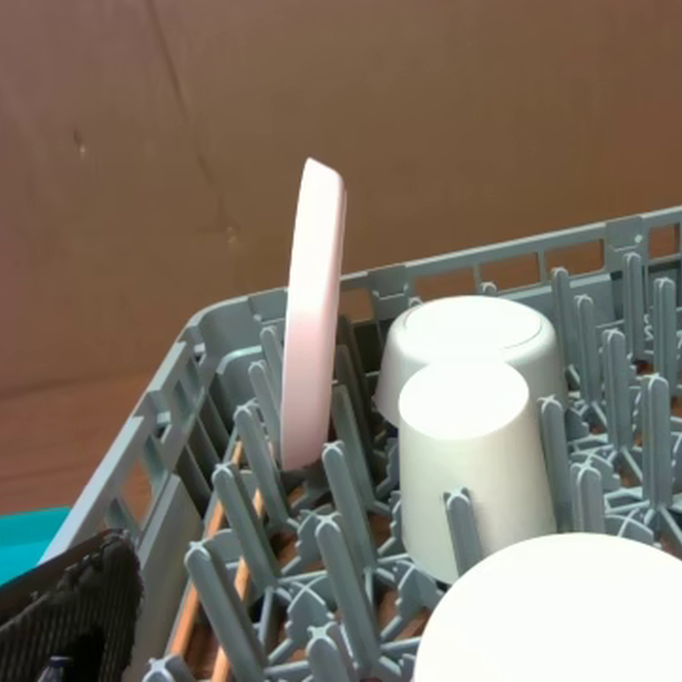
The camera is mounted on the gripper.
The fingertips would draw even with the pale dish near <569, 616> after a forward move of 6 cm.
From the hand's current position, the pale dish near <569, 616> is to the right.
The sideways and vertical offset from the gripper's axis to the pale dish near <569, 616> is 4 cm right and 8 cm down.
